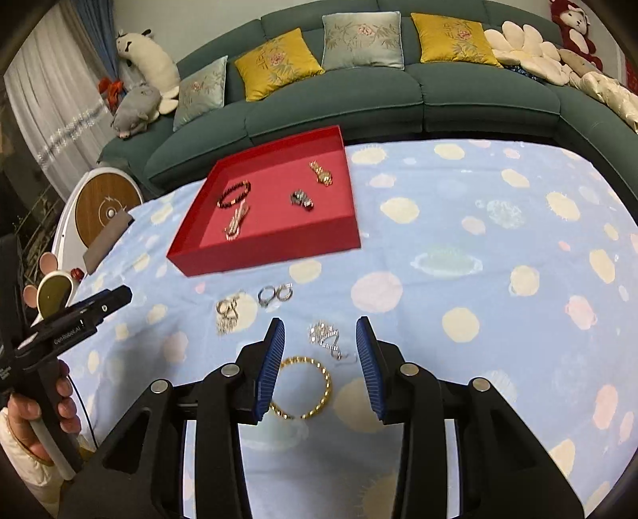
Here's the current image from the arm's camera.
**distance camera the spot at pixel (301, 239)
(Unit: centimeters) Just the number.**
25

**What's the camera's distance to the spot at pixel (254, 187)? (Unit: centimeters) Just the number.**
41

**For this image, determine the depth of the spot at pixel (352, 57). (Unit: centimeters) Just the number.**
89

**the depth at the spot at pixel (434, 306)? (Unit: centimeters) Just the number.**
20

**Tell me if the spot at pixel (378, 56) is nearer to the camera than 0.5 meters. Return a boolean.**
false

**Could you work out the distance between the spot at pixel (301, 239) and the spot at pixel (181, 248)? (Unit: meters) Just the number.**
0.18

